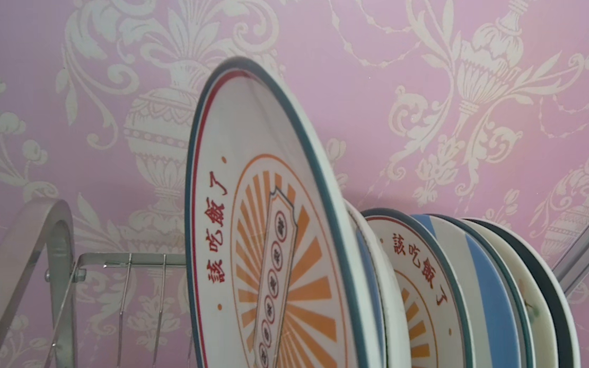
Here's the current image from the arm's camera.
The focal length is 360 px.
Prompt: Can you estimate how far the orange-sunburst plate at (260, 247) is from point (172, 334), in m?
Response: Around 0.397 meters, point to point.

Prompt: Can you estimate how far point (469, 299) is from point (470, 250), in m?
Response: Around 0.032 meters, point to point.

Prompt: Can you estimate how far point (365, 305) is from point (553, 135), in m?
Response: Around 0.455 meters, point to point.

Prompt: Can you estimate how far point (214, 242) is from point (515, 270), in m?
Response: Around 0.189 meters, point to point.

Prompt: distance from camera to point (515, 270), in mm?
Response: About 211 millimeters.

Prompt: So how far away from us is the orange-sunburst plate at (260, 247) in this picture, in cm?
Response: The camera is 16.7 centimeters from the orange-sunburst plate at (260, 247).

